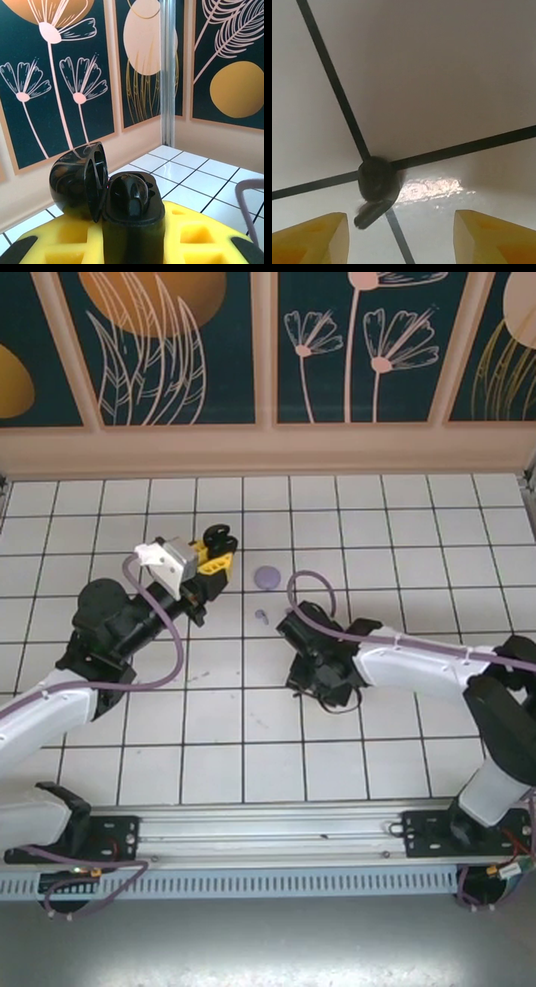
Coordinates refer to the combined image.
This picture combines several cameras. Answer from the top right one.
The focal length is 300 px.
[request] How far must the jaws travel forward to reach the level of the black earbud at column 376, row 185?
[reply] 0.6 in.
